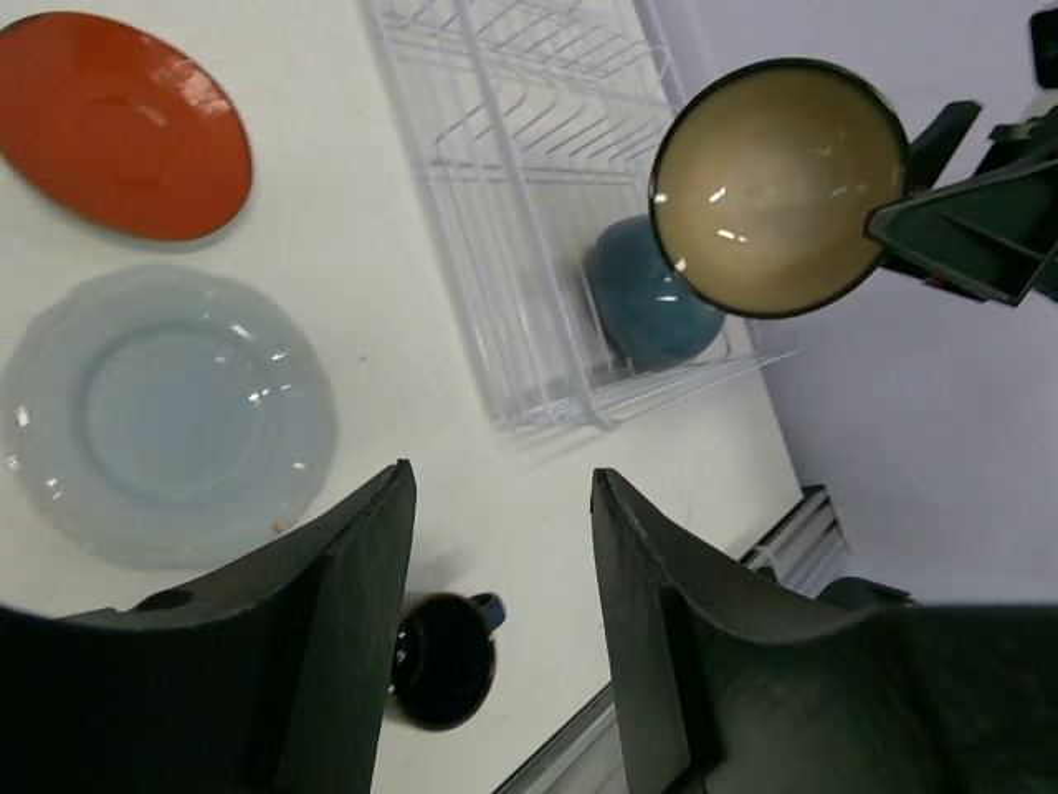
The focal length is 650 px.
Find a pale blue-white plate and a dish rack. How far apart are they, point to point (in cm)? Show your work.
Pale blue-white plate: at (171, 422), depth ~ 31.8 cm
Dish rack: at (534, 106), depth ~ 57.7 cm
Offset across the image ~ 33.0 cm
Depth offset = 57.7 - 31.8 = 25.9 cm
Total distance = sqrt(offset across the image**2 + depth offset**2) = sqrt(33.0**2 + 25.9**2) = 42.0 cm
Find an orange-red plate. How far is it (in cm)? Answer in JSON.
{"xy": [116, 123], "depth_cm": 32.8}
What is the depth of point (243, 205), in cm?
37.4
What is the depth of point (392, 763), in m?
0.364
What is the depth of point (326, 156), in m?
0.420
